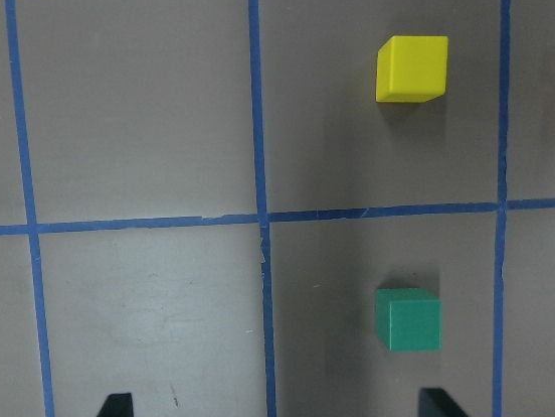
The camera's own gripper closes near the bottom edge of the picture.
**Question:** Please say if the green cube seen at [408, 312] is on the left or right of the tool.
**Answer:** Right for the green cube seen at [408, 312].

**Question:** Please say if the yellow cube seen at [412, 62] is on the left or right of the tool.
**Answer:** Right for the yellow cube seen at [412, 62].

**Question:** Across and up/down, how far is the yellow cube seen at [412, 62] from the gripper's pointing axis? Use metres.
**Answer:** It's 0.144 m right and 0.181 m up in the gripper's frame.

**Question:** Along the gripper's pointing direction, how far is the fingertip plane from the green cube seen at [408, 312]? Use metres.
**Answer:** Looks like 0.278 m.

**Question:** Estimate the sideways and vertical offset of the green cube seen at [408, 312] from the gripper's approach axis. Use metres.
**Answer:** In the tool frame, pointing the fingers straight at the green cube seen at [408, 312] calls for a shift of 0.152 m right and 0.048 m down.

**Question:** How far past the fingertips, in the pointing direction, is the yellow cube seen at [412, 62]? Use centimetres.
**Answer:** About 27.1 cm.

